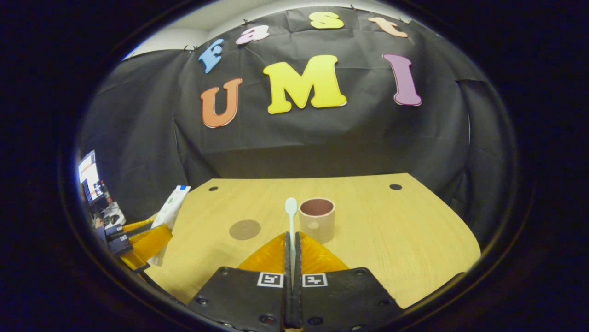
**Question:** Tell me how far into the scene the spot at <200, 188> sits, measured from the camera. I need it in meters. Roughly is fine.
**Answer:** 0.69

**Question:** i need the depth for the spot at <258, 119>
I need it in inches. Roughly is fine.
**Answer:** 26

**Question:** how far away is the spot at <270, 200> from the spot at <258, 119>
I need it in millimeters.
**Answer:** 427

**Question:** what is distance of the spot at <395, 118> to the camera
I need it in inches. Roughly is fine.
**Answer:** 20

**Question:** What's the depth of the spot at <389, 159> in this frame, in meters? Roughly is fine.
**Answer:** 0.58

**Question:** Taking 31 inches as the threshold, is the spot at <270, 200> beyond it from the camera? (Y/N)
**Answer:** N

